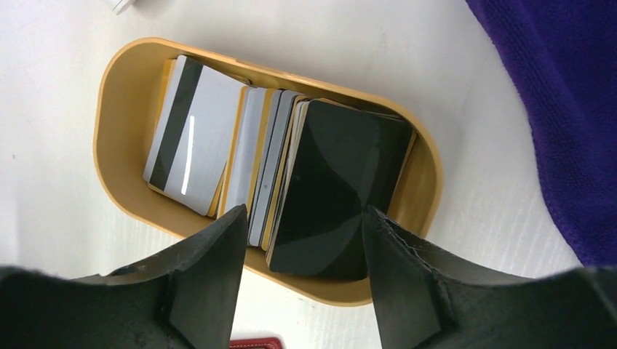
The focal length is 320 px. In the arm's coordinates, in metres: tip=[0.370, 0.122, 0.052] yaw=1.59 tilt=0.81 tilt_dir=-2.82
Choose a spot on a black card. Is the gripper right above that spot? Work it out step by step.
Black card: pixel (338, 188)
Spot straight below the gripper: (306, 209)
Offset right in the image ≈ 0.015 m
Offset up in the image ≈ 0.010 m
Image right, in the arm's axes = (cos(yaw), sin(yaw)) = (cos(1.59), sin(1.59)) = (-0.019, 1.000)
Image up, in the arm's axes = (-sin(yaw), cos(yaw)) = (-1.000, -0.019)
Move = offset right * image right + offset up * image up = 0.015 * (-0.019, 1.000) + 0.010 * (-1.000, -0.019) = (-0.010, 0.015) m
Target = tip + move = (0.370, 0.122) + (-0.010, 0.015) = (0.360, 0.137) m
Distance to move = sqrt((-0.010)^2 + 0.015^2) = 0.018 m
Lined up (within 0.02 m)? 0.018 < 0.02, so yes
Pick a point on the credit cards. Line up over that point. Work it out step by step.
Credit cards: pixel (276, 167)
Spot straight below the gripper: (306, 209)
Offset right in the image ≈ -0.018 m
Offset up in the image ≈ 0.018 m
Image right, in the arm's axes = (cos(yaw), sin(yaw)) = (cos(1.59), sin(1.59)) = (-0.019, 1.000)
Image up, in the arm's axes = (-sin(yaw), cos(yaw)) = (-1.000, -0.019)
Move = offset right * image right + offset up * image up = -0.018 * (-0.019, 1.000) + 0.018 * (-1.000, -0.019) = (-0.018, -0.018) m
Target = tip + move = (0.370, 0.122) + (-0.018, -0.018) = (0.352, 0.104) m
Distance to move = sqrt((-0.018)^2 + (-0.018)^2) = 0.025 m
Lined up before moving (within 0.02 m)? 0.025 >= 0.02, so no
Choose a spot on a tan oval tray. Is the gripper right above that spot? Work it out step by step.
Tan oval tray: pixel (124, 131)
Spot straight below the gripper: (306, 209)
Offset right in the image ≈ -0.119 m
Offset up in the image ≈ 0.037 m
Image right, in the arm's axes = (cos(yaw), sin(yaw)) = (cos(1.59), sin(1.59)) = (-0.019, 1.000)
Image up, in the arm's axes = (-sin(yaw), cos(yaw)) = (-1.000, -0.019)
Move = offset right * image right + offset up * image up = -0.119 * (-0.019, 1.000) + 0.037 * (-1.000, -0.019) = (-0.035, -0.120) m
Target = tip + move = (0.370, 0.122) + (-0.035, -0.120) = (0.335, 0.002) m
Distance to move = sqrt((-0.035)^2 + (-0.120)^2) = 0.125 m
Lined up (within 0.02 m)? 0.125 >= 0.02, so no
